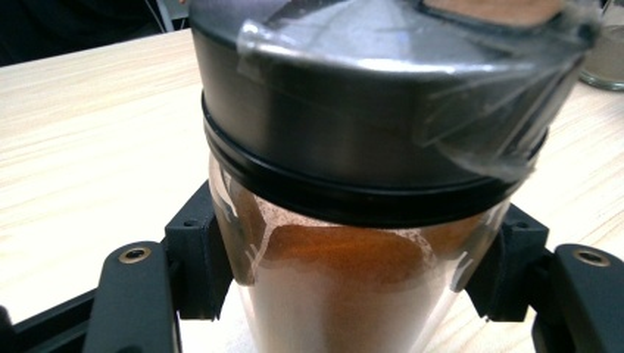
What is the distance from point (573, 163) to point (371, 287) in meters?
0.264

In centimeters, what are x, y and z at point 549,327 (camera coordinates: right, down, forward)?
(5.1, 3.2, 6.8)

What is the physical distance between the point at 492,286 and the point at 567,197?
7.71 inches

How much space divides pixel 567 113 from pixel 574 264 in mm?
303

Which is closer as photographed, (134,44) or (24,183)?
(24,183)

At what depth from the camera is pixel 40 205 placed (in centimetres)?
22.1

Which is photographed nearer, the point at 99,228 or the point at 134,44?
the point at 99,228

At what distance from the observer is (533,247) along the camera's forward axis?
73 millimetres

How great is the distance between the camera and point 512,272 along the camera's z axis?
0.074 meters

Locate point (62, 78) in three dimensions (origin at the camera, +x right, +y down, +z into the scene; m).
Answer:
(-0.304, -0.120, 0.386)

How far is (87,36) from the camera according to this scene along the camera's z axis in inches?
62.85

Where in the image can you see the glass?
[353, 293]

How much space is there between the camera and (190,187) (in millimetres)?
229

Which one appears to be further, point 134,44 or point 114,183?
point 134,44

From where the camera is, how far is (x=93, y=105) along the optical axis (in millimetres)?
334

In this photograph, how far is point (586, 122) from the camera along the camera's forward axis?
0.280m

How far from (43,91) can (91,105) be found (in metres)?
0.080

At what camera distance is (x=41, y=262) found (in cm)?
18.4
